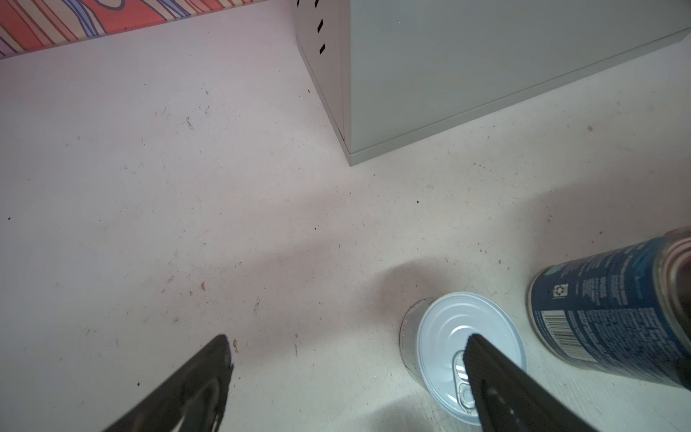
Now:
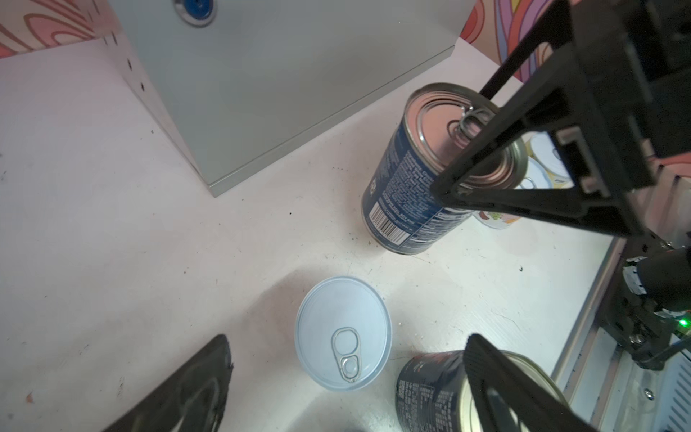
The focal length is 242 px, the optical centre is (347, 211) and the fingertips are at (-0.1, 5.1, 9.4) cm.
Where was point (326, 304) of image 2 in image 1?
[454, 319]
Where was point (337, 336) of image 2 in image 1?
[459, 357]
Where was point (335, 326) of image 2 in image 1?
[460, 346]
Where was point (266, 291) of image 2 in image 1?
[380, 271]
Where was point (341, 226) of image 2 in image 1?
[469, 232]
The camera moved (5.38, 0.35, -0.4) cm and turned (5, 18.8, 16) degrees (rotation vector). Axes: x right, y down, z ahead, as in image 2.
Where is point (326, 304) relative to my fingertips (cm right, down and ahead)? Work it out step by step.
In image 1: (454, 319)
Lens distortion: small
Without the rotation = (454, 319) rotated by (-5, -18.8, -16) degrees = (397, 311)
Shift in x = 397 - 326 = 71 px
Pixels from centre = 397 - 347 = 50 px
Depth = (focal length * move right - pixels from centre * move ahead) / shift = (242 * 5.38 - 50 * (-0.4)) / 71 = (1301.96 - (-20)) / 71 = 1321.96 / 71 = 18.6 cm
Right of the camera ~ -1.6 cm
Down from the camera ~ 6.7 cm
Offset = (right, down, depth) - fingertips = (-1.6, 6.7, 18.6) - (-0.1, 5.1, 9.4) = (-1.5, 1.6, 9.2) cm
Is that point where the fingertips would close? no
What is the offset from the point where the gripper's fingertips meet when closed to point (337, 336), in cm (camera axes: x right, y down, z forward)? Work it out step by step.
In image 1: (459, 357)
Lens distortion: small
Without the rotation = (459, 357) rotated by (-5, -18.8, -16) degrees = (412, 344)
Shift in x = 412 - 337 = 75 px
Pixels from centre = 412 - 347 = 65 px
Depth = (focal length * move right - pixels from centre * move ahead) / shift = (242 * 5.38 - 65 * (-0.4)) / 75 = (1301.96 - (-26)) / 75 = 1327.96 / 75 = 17.7 cm
Right of the camera ~ -0.8 cm
Down from the camera ~ 8.5 cm
Offset = (right, down, depth) - fingertips = (-0.8, 8.5, 17.7) - (-0.1, 5.1, 9.4) = (-0.7, 3.4, 8.3) cm
Is that point where the fingertips would close? no
